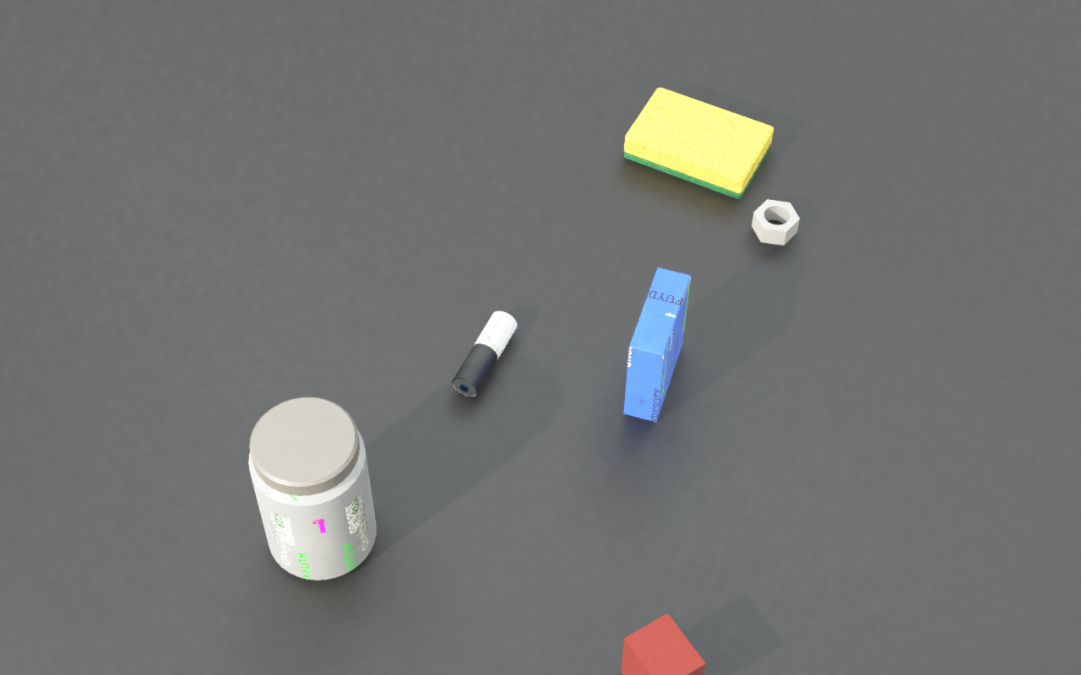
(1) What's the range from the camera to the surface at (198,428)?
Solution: 116.8 centimeters
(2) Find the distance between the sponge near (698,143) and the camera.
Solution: 131.5 centimeters
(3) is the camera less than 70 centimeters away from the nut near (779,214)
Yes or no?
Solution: No
